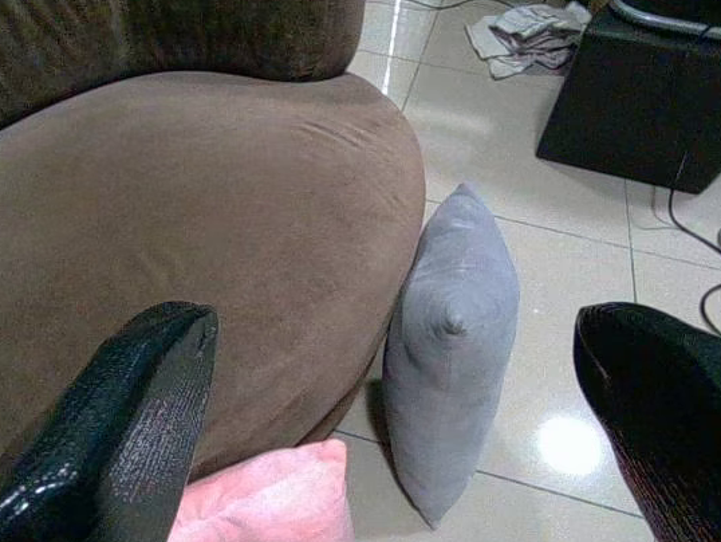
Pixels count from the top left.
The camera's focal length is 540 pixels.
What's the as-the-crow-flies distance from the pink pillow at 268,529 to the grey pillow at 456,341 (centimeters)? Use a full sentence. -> The vector from the pink pillow at 268,529 to the grey pillow at 456,341 has a length of 24 centimeters.
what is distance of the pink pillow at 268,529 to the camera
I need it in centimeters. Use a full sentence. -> Looking through the camera, the pink pillow at 268,529 is about 44 centimeters away.
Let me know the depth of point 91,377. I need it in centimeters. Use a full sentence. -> Point 91,377 sits 7 centimeters from the camera.
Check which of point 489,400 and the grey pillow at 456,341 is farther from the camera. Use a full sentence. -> As for point 489,400 and the grey pillow at 456,341, the farther away is point 489,400.
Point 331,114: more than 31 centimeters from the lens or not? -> yes
